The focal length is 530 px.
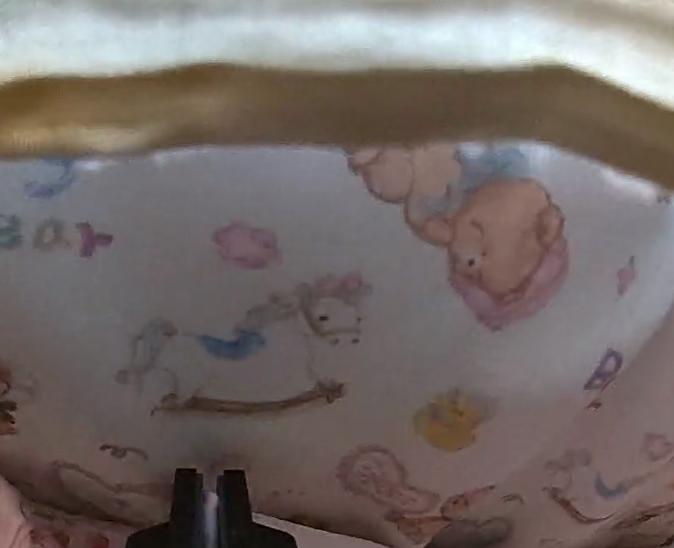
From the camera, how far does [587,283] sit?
0.12 m

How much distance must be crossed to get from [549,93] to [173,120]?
7.9 centimetres

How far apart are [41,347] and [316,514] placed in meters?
0.09

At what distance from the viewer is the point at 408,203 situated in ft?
0.34

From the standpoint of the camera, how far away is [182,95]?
9.2 centimetres

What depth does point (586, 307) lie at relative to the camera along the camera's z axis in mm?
121

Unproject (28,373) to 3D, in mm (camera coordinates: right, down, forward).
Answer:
(-73, 23, 109)

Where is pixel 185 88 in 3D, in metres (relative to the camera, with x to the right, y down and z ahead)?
(-0.026, -0.035, 0.092)

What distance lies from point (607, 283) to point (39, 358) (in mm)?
138

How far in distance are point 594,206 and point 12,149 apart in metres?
0.12

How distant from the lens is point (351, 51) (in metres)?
0.10

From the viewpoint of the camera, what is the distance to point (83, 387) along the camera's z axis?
0.11 m

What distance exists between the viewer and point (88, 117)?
8.9 centimetres

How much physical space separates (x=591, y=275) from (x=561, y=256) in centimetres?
1.1

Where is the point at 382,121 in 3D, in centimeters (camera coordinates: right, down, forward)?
(1.0, -2.9, 9.8)

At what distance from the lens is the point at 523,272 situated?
0.374 feet

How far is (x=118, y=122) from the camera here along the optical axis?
91mm
